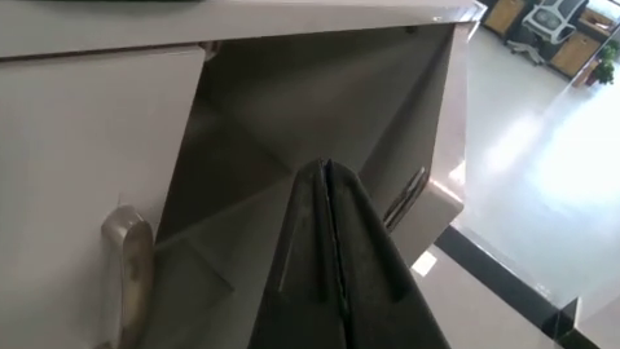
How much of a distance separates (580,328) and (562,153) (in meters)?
2.221

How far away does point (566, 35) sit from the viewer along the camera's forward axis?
14.975 feet

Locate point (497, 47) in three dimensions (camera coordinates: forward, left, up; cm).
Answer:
(468.0, -203.2, 137.6)

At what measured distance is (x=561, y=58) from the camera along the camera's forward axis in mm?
4677

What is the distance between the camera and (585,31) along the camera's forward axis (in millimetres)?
4491

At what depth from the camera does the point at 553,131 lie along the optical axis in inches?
135.90

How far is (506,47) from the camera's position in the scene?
4802mm

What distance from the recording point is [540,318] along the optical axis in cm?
157.3

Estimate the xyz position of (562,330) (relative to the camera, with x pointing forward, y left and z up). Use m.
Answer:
(1.421, -0.853, -0.529)

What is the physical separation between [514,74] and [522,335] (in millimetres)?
3372

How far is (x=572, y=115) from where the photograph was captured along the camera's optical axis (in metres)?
3.928

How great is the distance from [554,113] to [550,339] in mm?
2839

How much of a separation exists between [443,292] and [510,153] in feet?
5.607

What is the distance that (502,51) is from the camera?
15.155ft

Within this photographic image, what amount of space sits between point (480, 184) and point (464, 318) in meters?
1.129

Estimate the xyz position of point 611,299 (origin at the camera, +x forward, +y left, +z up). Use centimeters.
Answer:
(126.4, -90.1, -37.5)

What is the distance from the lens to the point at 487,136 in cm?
292.6
